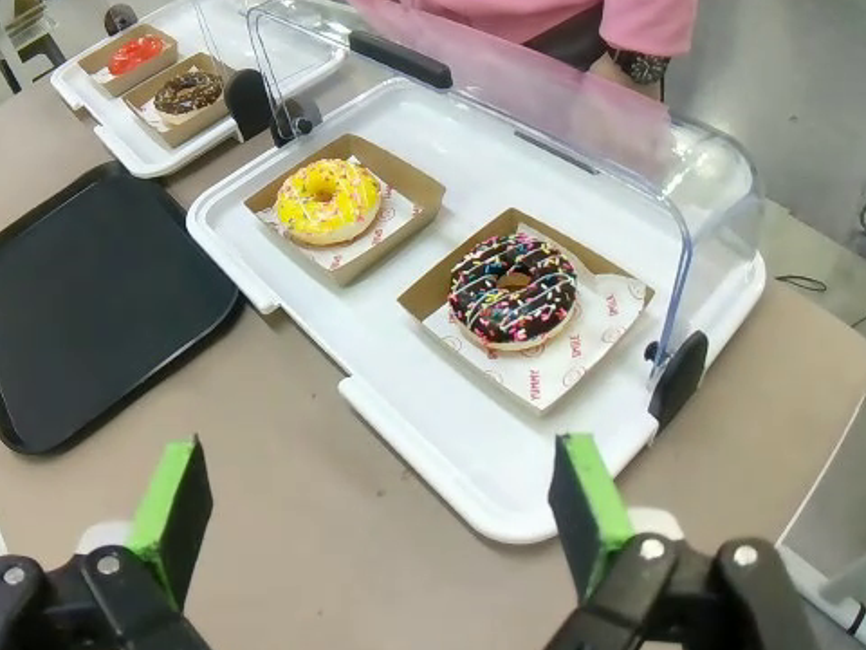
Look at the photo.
check: width of the yellow donut < 5 cm? Answer in JSON. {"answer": false}
what is distance of the white tray at pixel <484, 452> to the camera
Report lengths in centimetres. Round it. Answer in JSON. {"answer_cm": 39}
Any idea how far the white tray at pixel <484, 452> is from the white paper at pixel <540, 372>? Report lengths in centimetres. Round it. Answer in JSON. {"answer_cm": 7}
